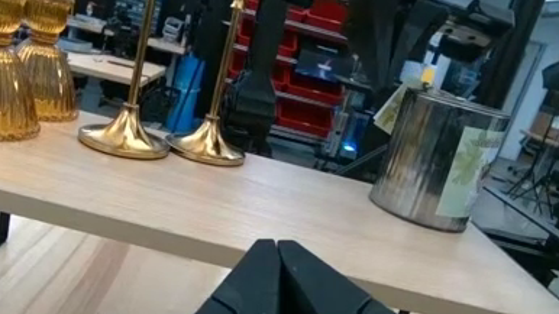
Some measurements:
What's the depth of the spot at (354,87) in this frame?
=> 4.377 m.
What's the range from the camera to the spot at (68,45)?
=> 2.502 m.
What depth would a depth sensor at the camera report for the spot at (19,125)?
=> 0.290 m.
Which of the spot at (380,25) and the spot at (339,104) is at the front, depth-wise?
=> The spot at (380,25).
Could you tell me how far apart the spot at (68,45) and the spot at (380,25) really are?
=> 2.511 m.
Who's farther from the camera here, the spot at (503,29) or the spot at (265,242)?
=> The spot at (503,29).
